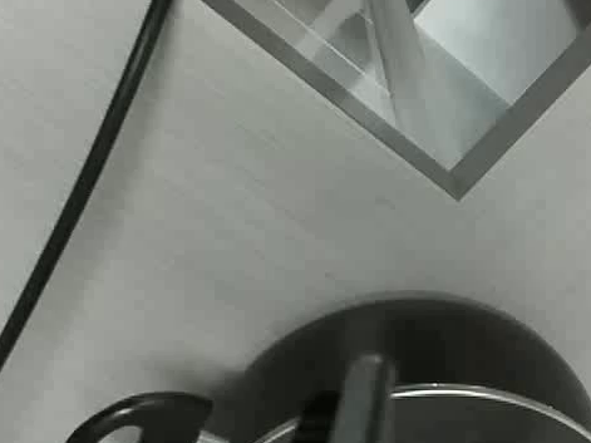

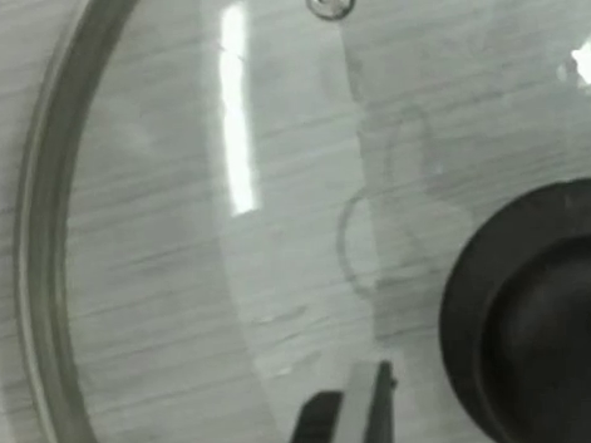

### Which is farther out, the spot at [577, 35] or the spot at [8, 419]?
The spot at [8, 419]

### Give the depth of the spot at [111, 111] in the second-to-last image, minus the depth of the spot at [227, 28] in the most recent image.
9.8 in

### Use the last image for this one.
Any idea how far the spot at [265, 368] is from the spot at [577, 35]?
4.3 in

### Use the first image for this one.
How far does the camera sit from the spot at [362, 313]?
20.1 in

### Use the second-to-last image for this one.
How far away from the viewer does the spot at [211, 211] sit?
20.2 in

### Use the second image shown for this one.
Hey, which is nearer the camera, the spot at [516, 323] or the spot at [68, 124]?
The spot at [516, 323]

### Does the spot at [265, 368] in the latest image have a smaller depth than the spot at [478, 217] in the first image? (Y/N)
Y

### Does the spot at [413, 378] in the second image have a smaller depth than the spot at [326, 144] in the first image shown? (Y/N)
Y

